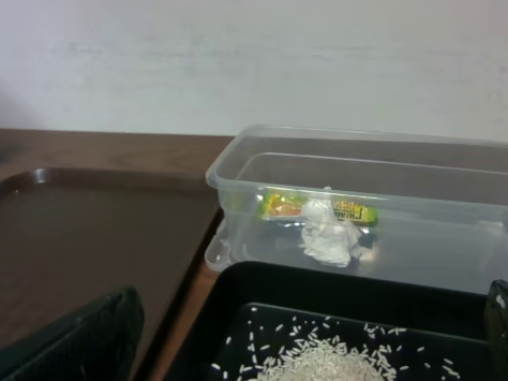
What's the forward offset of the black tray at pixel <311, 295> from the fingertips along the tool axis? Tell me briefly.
Estimated 149 millimetres.
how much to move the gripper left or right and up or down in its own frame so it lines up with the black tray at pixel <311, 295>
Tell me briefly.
Move 3 millimetres right and 127 millimetres down.
